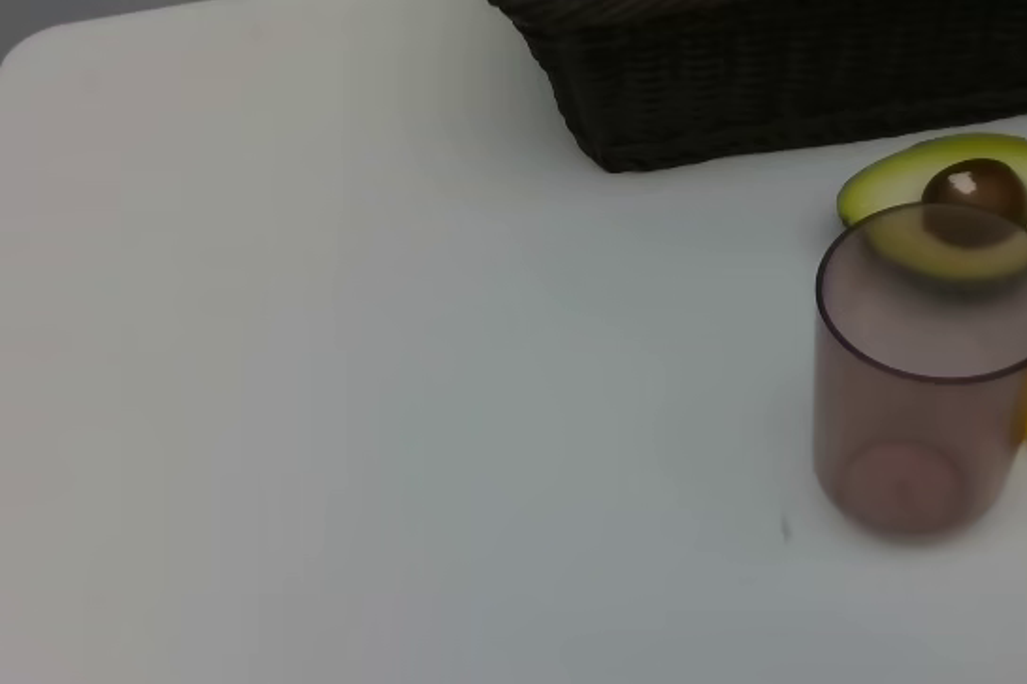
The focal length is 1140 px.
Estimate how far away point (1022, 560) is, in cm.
36.5
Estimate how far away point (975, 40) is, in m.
0.454
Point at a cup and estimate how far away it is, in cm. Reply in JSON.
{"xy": [941, 396], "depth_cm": 30.2}
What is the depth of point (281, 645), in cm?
36.3
